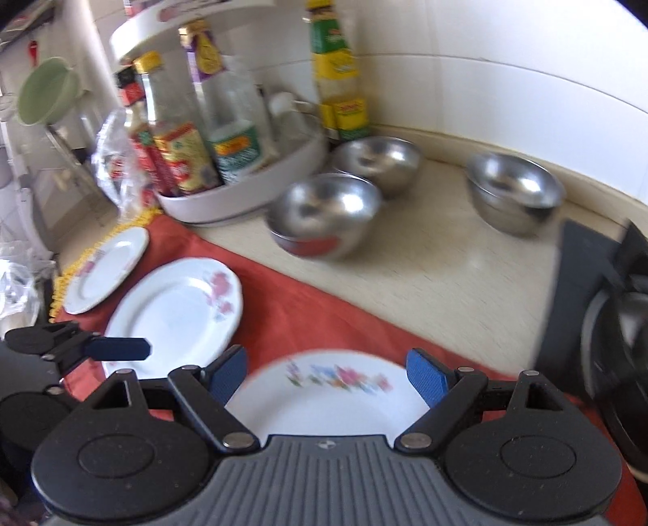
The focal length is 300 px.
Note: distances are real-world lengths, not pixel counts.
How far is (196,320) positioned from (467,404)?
10.66 inches

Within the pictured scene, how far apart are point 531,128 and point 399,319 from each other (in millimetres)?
326

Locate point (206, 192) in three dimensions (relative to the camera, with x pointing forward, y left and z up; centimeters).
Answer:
(36.1, 15.5, 11.4)

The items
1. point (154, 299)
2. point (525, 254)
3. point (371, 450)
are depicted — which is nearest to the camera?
point (371, 450)

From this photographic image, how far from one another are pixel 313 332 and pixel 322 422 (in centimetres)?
8.1

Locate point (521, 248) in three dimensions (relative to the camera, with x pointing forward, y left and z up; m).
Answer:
(0.275, -0.211, 0.033)

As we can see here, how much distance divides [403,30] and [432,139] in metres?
0.18

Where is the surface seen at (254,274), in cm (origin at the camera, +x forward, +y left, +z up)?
(31.9, 7.6, 0.5)

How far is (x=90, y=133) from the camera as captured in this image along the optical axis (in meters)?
0.42

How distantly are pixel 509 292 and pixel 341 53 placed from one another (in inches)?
14.79

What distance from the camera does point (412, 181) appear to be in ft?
1.11

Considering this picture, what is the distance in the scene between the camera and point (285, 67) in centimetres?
48.2

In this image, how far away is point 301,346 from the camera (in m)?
0.24

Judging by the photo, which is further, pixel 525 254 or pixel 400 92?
pixel 400 92

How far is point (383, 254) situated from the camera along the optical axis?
308mm

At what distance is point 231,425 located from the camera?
0.06 metres

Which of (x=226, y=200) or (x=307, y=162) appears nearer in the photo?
(x=226, y=200)

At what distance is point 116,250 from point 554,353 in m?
0.58

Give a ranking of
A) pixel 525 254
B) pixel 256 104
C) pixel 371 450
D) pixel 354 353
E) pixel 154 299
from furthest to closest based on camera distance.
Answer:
pixel 256 104 > pixel 154 299 > pixel 525 254 > pixel 354 353 > pixel 371 450

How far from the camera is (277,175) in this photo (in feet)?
1.24

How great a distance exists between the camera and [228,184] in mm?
377

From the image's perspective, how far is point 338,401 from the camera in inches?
7.93

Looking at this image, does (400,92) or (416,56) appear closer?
(416,56)
